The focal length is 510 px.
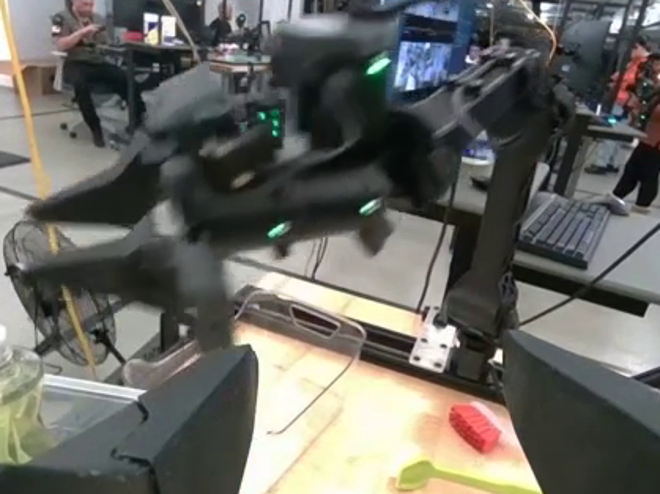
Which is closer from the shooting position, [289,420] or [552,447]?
[552,447]

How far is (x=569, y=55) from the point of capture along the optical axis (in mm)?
3594

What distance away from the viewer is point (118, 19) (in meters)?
4.155

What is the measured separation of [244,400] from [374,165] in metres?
0.243

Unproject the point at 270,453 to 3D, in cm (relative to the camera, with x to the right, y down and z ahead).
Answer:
(-6.7, 23.1, 56.1)

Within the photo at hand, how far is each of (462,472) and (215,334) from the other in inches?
16.42

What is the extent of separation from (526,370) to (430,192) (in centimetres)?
26.4

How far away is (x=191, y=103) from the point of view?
0.815 feet

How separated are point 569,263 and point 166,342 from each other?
778 mm

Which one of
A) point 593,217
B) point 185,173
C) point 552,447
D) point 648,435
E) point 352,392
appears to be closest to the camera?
point 648,435

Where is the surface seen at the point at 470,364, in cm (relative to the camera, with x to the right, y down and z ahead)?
(19.5, 16.4, 70.6)

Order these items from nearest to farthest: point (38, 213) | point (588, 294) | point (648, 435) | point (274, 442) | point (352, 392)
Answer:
point (648, 435) → point (38, 213) → point (274, 442) → point (352, 392) → point (588, 294)

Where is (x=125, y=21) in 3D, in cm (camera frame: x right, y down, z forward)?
(-166.8, -184.1, 417.3)

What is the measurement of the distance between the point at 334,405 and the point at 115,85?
4.522 meters

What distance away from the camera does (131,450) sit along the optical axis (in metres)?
0.060

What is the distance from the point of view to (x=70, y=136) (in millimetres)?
4744

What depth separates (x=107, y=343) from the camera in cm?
167.4

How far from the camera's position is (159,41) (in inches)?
168.48

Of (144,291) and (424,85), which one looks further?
(424,85)

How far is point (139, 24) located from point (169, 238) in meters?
4.598

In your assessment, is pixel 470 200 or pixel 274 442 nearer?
pixel 274 442

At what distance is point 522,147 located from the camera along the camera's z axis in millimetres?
545

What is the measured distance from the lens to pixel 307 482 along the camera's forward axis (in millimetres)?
531
